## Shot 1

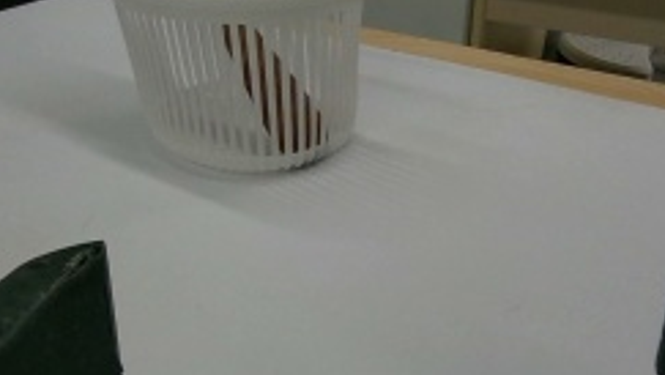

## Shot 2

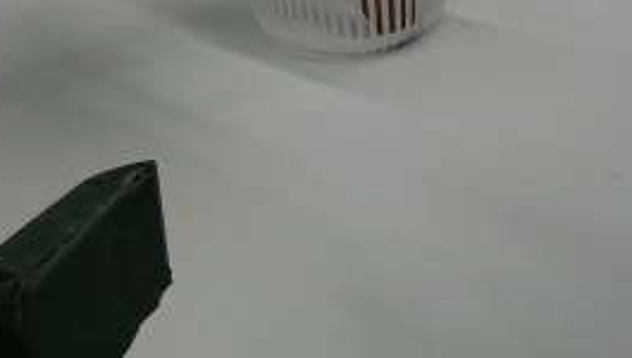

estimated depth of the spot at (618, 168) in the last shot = 8.0 inches
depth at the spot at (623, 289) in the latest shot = 6.5 inches
